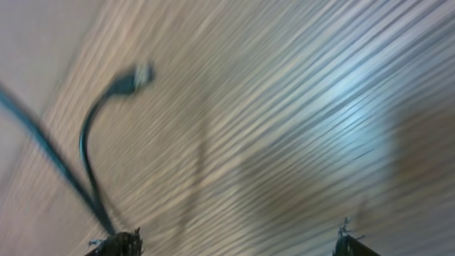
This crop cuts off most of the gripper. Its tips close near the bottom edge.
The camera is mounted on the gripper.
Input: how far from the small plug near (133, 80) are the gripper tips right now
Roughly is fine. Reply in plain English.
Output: Distance from the claw tips to the small plug near (133, 80) is estimated at 15 cm.
